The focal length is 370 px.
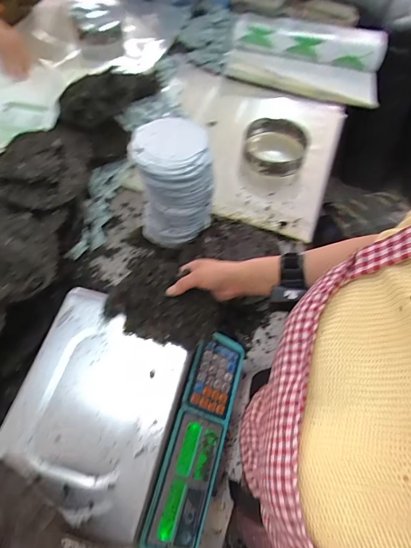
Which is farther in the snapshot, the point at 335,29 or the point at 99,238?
the point at 335,29

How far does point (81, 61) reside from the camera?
4.107 feet

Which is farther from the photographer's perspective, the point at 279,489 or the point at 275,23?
the point at 275,23

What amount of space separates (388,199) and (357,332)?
1019 millimetres

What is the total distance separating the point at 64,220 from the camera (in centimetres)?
79.5

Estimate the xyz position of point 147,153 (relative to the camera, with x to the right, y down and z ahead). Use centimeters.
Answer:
(-10.9, -22.6, 70.7)

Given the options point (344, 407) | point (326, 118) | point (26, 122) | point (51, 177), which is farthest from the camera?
point (326, 118)

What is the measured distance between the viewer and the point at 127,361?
58.5cm

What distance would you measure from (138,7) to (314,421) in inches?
67.16

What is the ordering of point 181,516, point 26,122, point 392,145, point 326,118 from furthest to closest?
point 392,145, point 326,118, point 26,122, point 181,516

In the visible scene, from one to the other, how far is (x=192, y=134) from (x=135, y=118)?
31.0cm

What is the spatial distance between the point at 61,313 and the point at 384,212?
3.163 ft

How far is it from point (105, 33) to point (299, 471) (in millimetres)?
1509

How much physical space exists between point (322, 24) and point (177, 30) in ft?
1.66

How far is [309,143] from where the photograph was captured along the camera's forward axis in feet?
3.38

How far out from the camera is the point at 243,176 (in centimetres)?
99.9

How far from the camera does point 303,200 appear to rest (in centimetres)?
94.2

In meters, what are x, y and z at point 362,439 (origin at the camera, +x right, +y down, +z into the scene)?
(0.099, 0.105, 0.232)

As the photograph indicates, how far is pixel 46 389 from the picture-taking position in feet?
1.83

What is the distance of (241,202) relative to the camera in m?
0.94

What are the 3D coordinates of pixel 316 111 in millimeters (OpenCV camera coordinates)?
(338, -497, 1140)

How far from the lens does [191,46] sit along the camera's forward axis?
130.6cm

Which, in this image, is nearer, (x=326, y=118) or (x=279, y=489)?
(x=279, y=489)
